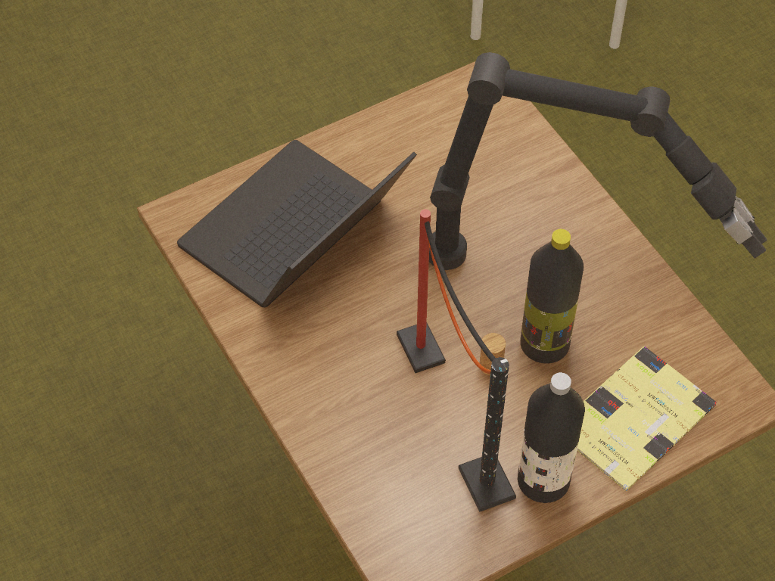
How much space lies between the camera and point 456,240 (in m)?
2.80

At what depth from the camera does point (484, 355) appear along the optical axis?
266.4 centimetres

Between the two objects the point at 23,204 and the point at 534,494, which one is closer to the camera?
the point at 534,494

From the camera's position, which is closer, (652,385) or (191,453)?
(652,385)

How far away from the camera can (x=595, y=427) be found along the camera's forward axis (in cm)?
263.8

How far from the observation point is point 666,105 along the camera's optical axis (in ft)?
8.41

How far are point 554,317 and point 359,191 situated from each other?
20.37 inches

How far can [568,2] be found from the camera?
14.289 feet

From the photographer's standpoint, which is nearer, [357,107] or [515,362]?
[515,362]

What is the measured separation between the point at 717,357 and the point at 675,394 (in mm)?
117

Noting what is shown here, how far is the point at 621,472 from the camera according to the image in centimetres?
258.8

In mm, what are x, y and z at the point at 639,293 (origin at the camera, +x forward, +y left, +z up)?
(2808, -454, -5)

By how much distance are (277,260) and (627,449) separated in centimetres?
71.8

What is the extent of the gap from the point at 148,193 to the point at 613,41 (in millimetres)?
1323

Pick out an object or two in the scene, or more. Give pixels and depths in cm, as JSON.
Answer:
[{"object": "book", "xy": [639, 417], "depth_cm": 264.9}]

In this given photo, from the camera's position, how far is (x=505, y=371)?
2.28 m

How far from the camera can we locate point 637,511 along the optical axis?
344.7cm

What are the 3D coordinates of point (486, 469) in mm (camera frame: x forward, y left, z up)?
(2520, -160, -290)
